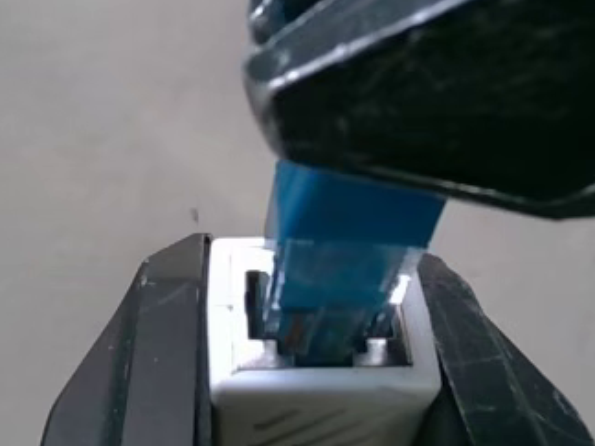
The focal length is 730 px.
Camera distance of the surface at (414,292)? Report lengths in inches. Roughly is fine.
About 3 inches.

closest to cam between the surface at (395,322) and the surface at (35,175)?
The surface at (395,322).

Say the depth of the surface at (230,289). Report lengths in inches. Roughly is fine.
About 3 inches.

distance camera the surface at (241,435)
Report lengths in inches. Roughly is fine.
About 3 inches.

